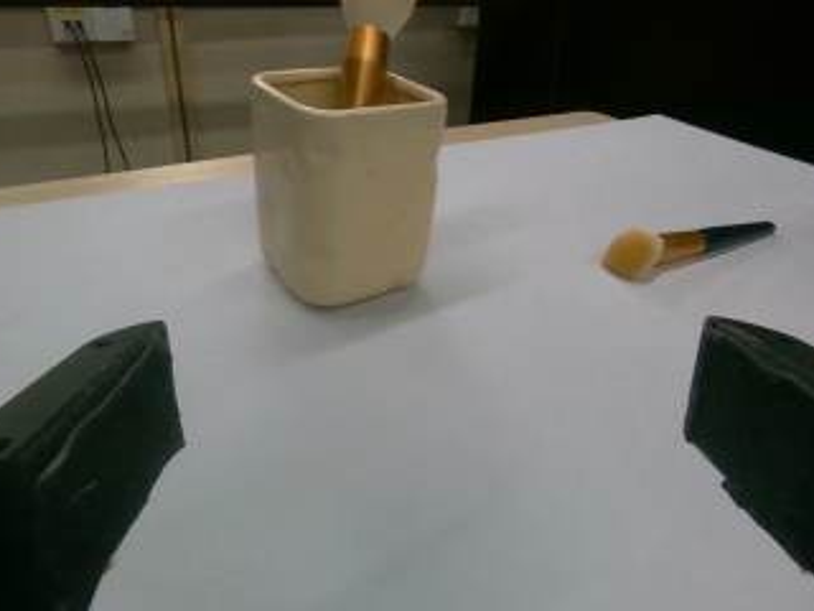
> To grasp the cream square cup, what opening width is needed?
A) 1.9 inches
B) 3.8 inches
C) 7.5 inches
B)
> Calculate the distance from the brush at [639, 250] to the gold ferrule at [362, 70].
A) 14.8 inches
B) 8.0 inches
B)
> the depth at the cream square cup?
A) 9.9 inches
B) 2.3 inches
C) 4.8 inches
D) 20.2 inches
A)
